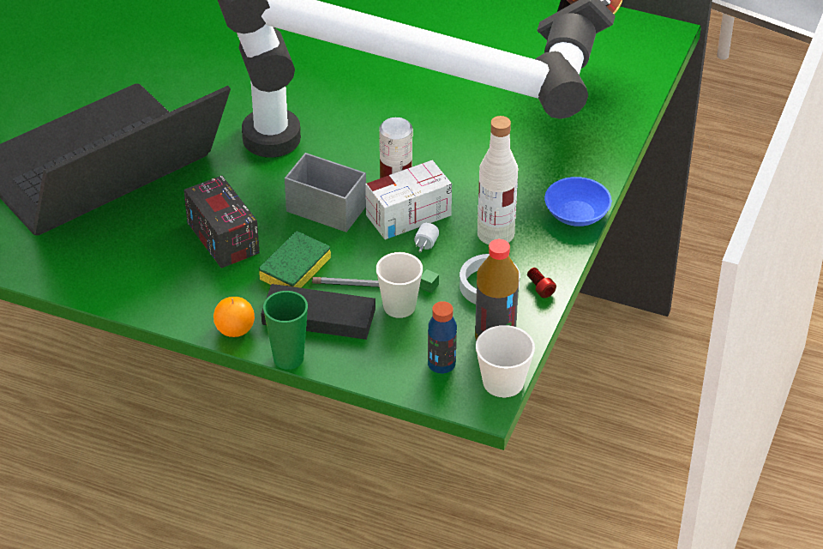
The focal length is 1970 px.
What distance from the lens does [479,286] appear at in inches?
114.34

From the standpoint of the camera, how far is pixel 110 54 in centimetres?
348.7

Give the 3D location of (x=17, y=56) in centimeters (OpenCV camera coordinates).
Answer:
(-69.7, -38.6, 348.3)

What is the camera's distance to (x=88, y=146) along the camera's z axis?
3290mm

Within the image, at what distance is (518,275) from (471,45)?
0.430 m

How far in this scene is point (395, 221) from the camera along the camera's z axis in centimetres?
313.3

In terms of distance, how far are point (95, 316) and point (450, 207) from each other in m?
0.593

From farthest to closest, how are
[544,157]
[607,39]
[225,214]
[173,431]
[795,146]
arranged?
[173,431], [607,39], [544,157], [225,214], [795,146]

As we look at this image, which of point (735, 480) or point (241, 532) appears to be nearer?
point (735, 480)

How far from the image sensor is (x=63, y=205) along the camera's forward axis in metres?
3.108

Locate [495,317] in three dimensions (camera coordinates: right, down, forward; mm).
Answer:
(125, 64, 2926)

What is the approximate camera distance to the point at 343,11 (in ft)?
10.175

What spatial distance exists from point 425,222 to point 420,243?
0.185 feet

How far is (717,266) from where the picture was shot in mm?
4179

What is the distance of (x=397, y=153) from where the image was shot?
10.320 ft

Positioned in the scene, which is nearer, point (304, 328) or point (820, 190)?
point (304, 328)

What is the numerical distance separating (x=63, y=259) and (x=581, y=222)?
823mm
